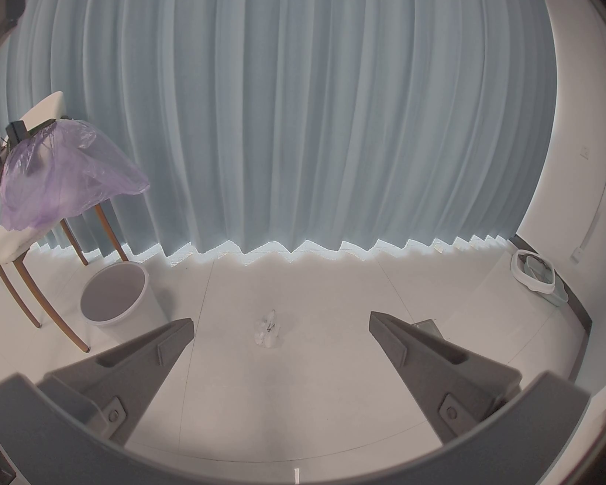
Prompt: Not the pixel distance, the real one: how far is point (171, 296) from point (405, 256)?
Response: 112.7 cm.

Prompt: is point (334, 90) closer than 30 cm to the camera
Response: No.

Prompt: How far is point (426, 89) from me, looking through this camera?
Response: 53.1 cm.

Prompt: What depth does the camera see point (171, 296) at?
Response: 64.9 cm.

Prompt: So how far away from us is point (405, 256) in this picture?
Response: 97.1 cm.

